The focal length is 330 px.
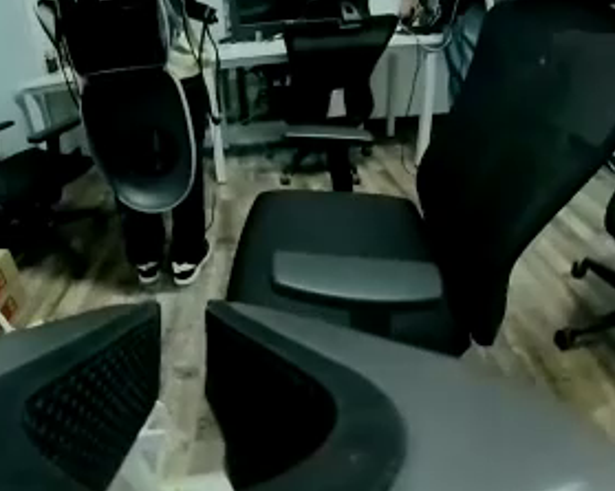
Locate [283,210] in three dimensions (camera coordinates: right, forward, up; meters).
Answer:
(-0.063, 0.926, 0.093)

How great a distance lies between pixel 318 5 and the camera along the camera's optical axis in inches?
47.11

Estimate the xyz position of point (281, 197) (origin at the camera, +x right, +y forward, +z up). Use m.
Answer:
(-0.072, 0.972, 0.136)

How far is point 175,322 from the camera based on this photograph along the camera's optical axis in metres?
1.148

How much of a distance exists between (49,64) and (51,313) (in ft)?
5.448

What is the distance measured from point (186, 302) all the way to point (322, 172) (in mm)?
1168

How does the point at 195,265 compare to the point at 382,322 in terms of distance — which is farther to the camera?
the point at 195,265

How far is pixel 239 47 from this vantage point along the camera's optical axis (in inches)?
66.11

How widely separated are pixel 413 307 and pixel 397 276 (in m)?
0.047

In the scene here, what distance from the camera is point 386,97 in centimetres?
233.4

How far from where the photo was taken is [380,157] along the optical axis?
2.192 metres

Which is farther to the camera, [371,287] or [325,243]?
[325,243]

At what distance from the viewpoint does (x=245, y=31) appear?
1.771 m

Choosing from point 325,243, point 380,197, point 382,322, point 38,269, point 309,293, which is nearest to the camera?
point 309,293

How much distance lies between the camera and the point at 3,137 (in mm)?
1257

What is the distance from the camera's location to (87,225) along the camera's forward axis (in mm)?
1516

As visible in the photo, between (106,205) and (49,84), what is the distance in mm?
811

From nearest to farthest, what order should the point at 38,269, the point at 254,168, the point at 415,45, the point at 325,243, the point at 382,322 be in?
1. the point at 382,322
2. the point at 325,243
3. the point at 38,269
4. the point at 415,45
5. the point at 254,168

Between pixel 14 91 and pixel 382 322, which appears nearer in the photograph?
pixel 382 322

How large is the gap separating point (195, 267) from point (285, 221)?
1.892 ft

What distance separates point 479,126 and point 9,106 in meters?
2.181

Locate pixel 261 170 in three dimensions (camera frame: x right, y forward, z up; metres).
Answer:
(-0.274, 2.061, 0.457)

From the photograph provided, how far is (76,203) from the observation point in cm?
166.2
